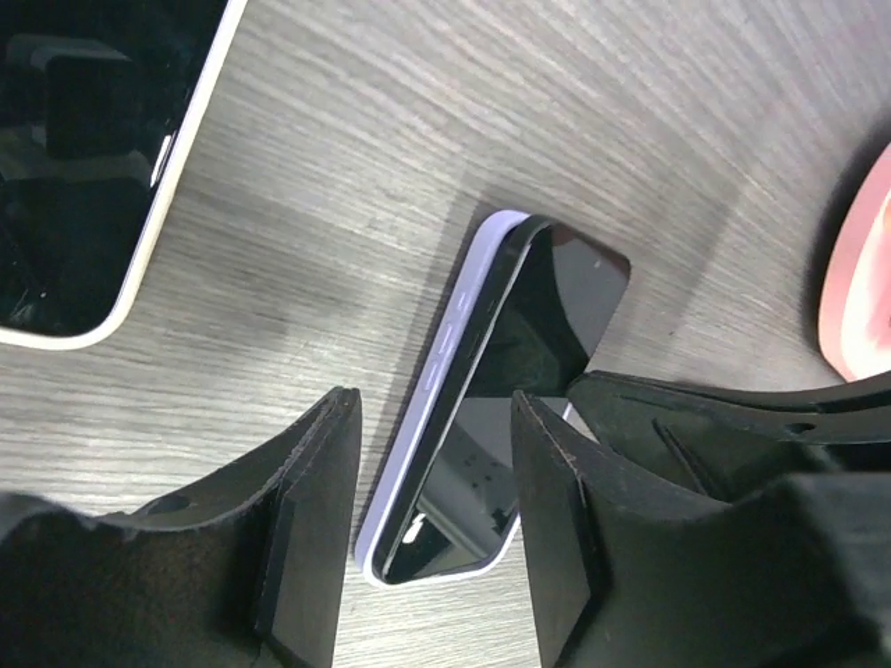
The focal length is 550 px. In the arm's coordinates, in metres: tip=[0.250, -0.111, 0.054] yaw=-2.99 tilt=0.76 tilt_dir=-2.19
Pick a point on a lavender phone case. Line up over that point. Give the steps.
Lavender phone case: at (443, 365)
Going straight down, the gripper lands at: (363, 353)
Gap right in the image ≈ 0.026 m
Gap up in the image ≈ -0.008 m
Image right, in the arm's axes = (cos(yaw), sin(yaw)) = (cos(-2.99), sin(-2.99)) = (-0.989, -0.151)
Image up, in the arm's axes = (-sin(yaw), cos(yaw)) = (0.151, -0.989)
Move = gap right × image right + gap up × image up = 0.026 × (-0.989, -0.151) + (-0.008) × (0.151, -0.989) = (-0.027, 0.004) m
Target = tip + move = (0.250, -0.111) + (-0.027, 0.004) = (0.223, -0.107) m
Distance to move = √((-0.027)² + 0.004²) = 0.027 m
Lined up before moving (within 0.02 m)? 0.027 ≥ 0.02, so no
